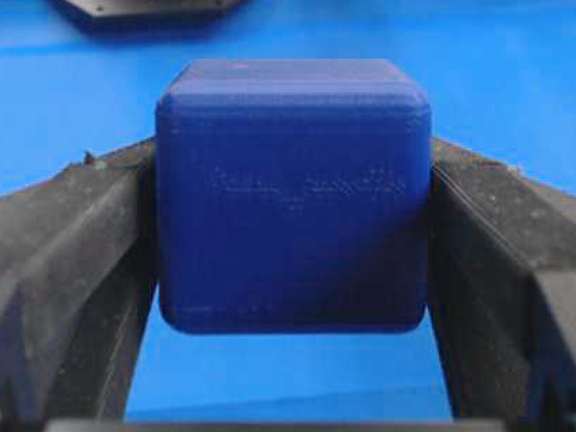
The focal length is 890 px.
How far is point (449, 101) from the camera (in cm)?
55.3
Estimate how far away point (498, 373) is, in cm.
12.3
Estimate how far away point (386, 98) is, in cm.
13.4
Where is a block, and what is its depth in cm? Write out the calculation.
Position in the image: (294, 197)
Endpoints: (157, 197), (427, 197)
Size in pixels = 427 - 157 = 270 px
Real size ≈ 4.2 cm
Distance from the camera = focal length × real size / size in pixels = 890 × 4.2 / 270 = 13.8 cm
